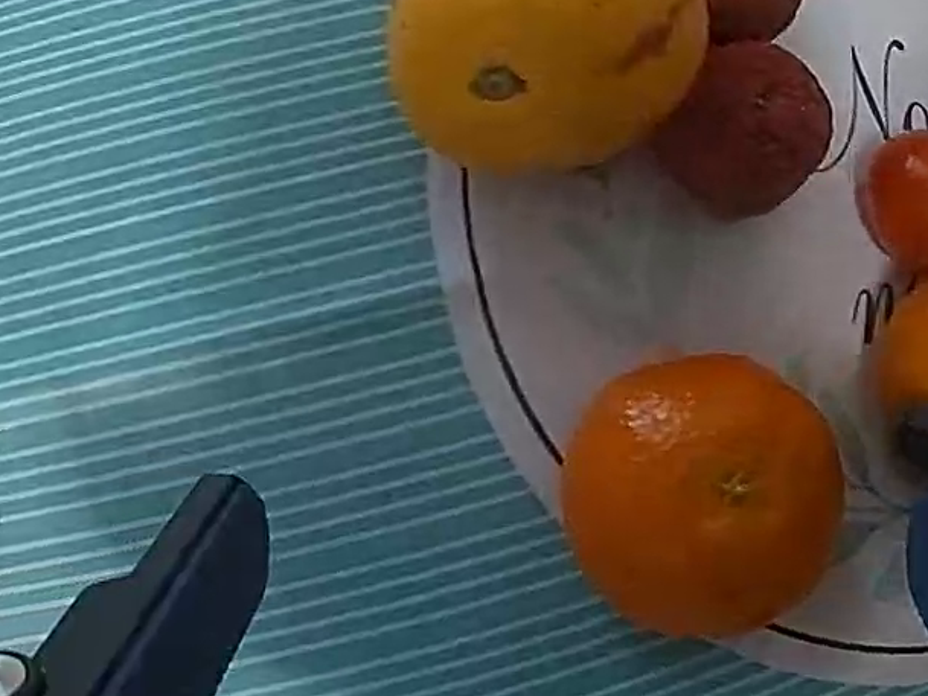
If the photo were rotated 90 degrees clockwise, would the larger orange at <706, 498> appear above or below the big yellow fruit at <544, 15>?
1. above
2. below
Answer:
2
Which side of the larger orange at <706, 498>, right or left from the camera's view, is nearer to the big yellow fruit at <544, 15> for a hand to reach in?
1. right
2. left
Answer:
2
